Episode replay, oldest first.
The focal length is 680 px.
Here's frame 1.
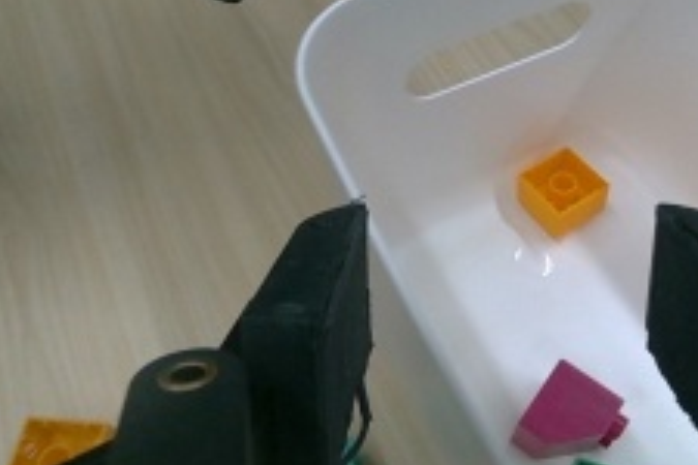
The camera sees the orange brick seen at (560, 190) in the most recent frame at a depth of 33cm.
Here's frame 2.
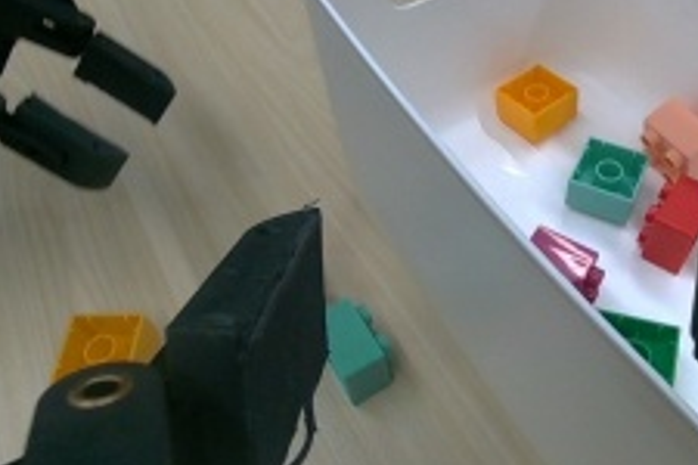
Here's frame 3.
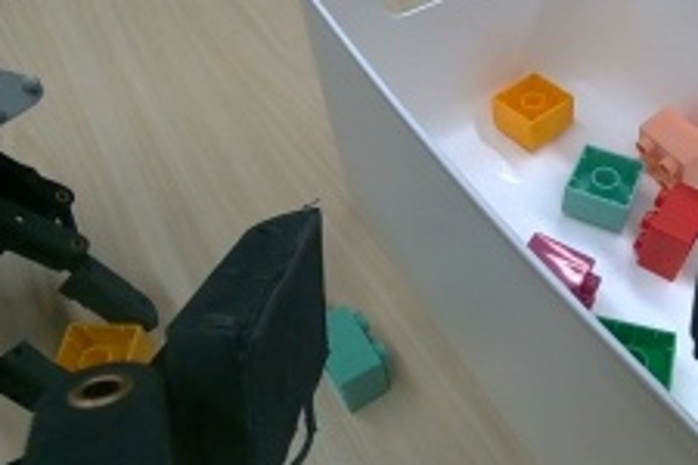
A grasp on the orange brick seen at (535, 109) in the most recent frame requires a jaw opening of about 4cm.
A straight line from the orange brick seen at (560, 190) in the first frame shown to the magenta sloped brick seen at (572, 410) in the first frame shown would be 11cm long.
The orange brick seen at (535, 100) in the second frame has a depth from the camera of 35cm.
